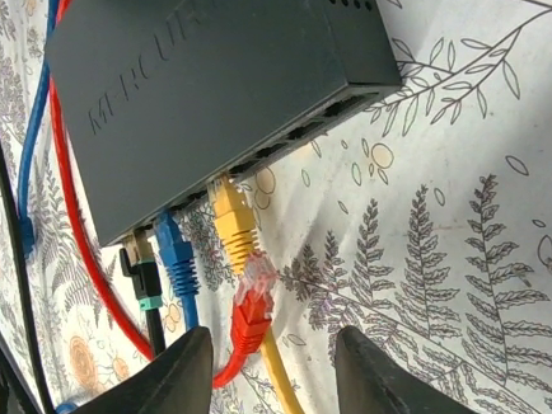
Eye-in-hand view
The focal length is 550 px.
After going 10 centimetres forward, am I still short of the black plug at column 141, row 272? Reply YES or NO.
NO.
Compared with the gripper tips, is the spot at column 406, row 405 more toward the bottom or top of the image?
The spot at column 406, row 405 is closer to the bottom edge than the gripper tips.
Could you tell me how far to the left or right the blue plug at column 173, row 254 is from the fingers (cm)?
Roughly 4.1 centimetres left.
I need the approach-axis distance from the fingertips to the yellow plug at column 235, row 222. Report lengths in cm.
The yellow plug at column 235, row 222: 5.3 centimetres.
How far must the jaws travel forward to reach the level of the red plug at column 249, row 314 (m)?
I'd say 0.033 metres.
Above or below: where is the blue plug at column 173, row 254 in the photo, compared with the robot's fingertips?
The blue plug at column 173, row 254 appears above the robot's fingertips in the photo.
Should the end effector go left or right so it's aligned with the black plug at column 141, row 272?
That's left.
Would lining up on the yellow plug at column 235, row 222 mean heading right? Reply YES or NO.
NO.
